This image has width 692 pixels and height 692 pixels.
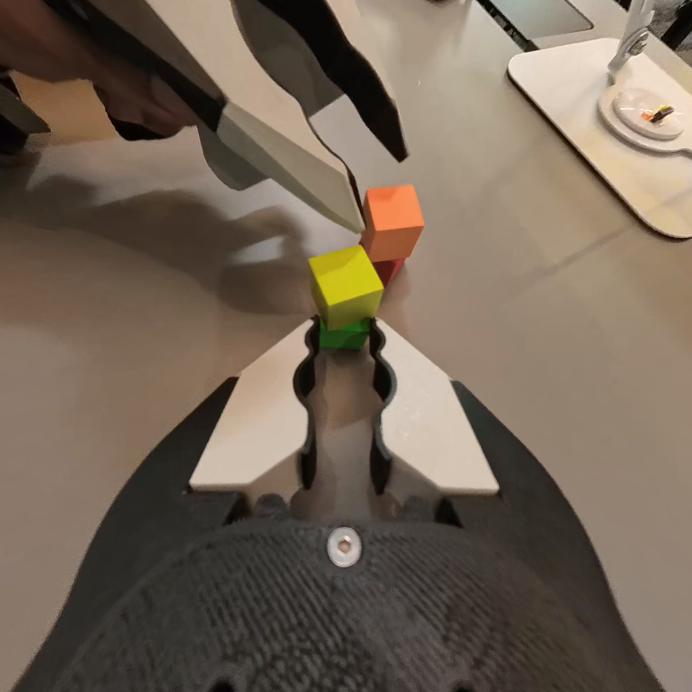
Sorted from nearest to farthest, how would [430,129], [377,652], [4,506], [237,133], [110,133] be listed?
1. [377,652]
2. [237,133]
3. [4,506]
4. [110,133]
5. [430,129]

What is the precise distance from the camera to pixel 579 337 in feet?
0.607

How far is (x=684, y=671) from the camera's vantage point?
130 mm

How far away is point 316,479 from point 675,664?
0.593 feet

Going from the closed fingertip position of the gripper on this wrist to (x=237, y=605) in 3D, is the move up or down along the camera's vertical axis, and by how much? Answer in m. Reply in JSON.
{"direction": "down", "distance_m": 0.053}

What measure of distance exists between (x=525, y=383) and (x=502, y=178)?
16.4 cm

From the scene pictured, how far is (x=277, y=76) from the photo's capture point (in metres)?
0.134

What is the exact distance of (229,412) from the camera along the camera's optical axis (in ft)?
0.266

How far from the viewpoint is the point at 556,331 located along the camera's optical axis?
185mm

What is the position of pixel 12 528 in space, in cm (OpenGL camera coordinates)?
(-14.4, -7.9, -12.6)

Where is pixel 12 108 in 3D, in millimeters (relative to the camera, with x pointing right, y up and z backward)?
(-188, 134, -164)

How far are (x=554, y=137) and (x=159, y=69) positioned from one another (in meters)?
0.303

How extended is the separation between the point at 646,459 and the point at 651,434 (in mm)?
16

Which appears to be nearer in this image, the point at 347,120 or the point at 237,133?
the point at 237,133

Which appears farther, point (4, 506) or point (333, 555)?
point (4, 506)

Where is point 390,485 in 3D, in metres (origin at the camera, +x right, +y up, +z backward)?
(0.011, -0.036, -0.075)

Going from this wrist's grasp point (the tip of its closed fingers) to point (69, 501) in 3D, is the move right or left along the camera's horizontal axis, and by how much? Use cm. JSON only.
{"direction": "left", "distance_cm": 12.5}

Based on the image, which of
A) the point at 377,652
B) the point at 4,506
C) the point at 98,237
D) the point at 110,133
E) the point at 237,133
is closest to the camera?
the point at 377,652

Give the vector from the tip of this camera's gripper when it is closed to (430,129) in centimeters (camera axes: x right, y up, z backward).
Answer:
(6.9, 16.3, -8.6)

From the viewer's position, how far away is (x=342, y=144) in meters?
0.223

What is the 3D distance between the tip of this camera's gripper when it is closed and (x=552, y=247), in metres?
0.168

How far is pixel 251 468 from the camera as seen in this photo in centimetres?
6.7

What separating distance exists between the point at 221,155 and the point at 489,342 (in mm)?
171

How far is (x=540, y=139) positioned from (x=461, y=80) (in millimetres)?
92

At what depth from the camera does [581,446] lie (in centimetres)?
16.2

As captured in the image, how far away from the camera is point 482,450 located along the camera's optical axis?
2.79 inches

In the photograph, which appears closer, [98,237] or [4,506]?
[4,506]
